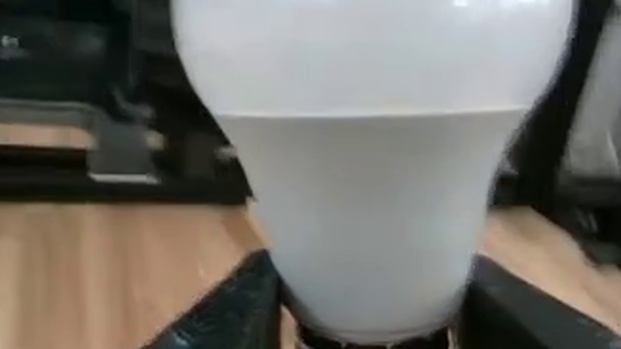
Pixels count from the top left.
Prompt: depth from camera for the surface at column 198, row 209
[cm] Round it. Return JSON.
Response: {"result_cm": 51}

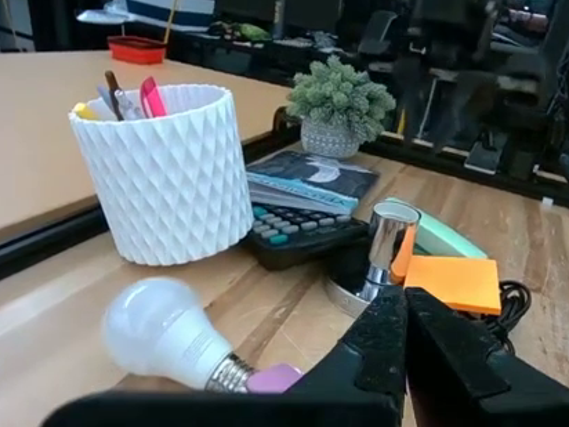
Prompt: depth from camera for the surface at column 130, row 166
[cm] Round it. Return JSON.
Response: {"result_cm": 33}

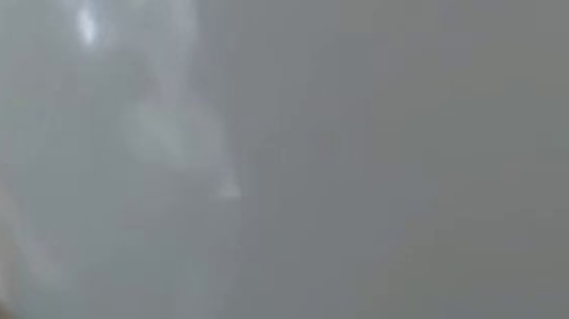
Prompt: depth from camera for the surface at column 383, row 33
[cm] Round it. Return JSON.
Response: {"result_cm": 5}

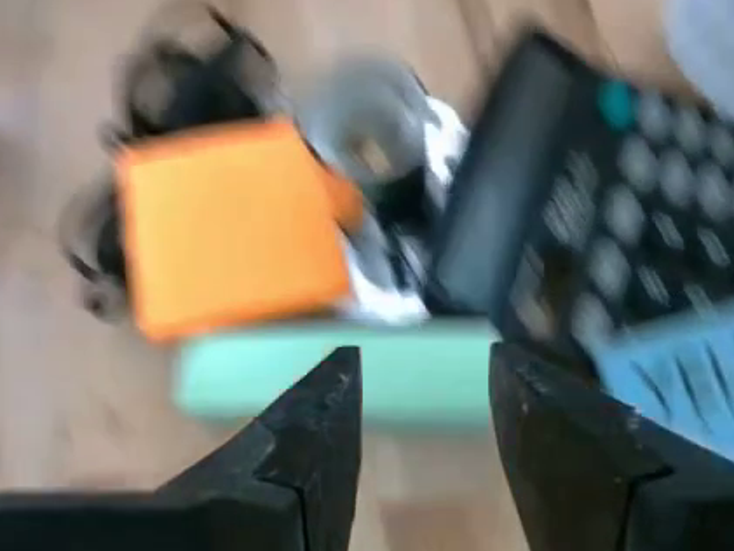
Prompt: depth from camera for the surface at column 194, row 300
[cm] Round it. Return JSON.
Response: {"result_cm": 20}

